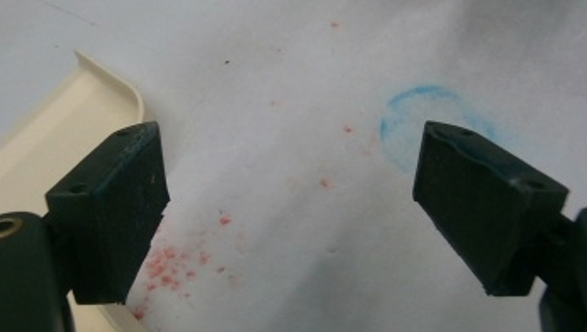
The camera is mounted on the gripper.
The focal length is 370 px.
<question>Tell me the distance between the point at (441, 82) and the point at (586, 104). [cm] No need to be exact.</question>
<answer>~6 centimeters</answer>
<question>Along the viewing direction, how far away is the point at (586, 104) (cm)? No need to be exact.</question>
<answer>~16 centimeters</answer>
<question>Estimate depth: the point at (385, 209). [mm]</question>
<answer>~150 millimeters</answer>
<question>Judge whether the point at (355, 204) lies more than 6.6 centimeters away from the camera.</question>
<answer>yep</answer>
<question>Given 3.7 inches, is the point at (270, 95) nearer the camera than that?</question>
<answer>nope</answer>
